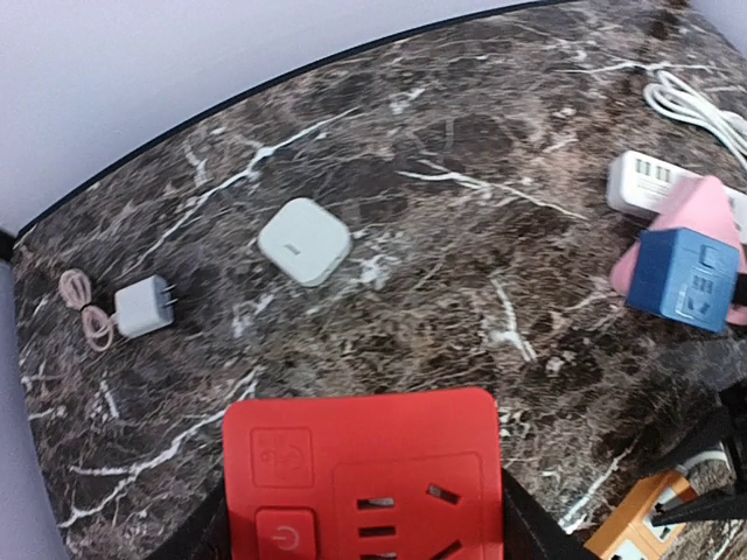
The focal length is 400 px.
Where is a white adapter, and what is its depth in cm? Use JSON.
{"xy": [305, 239], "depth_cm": 31.2}
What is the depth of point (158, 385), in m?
0.305
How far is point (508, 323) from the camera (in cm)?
29.1
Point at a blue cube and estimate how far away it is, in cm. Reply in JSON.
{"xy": [685, 273], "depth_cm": 19.7}
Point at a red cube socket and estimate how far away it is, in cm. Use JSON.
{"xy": [382, 477], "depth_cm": 7.3}
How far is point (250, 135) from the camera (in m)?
0.372
